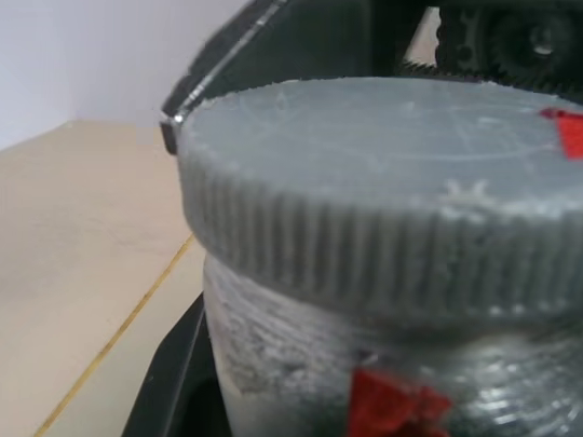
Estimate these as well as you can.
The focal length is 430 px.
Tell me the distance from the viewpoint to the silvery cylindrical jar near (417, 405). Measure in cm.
About 5.6 cm.
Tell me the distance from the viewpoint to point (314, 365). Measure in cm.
About 5.9 cm.
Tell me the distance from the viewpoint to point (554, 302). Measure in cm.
About 5.2 cm.
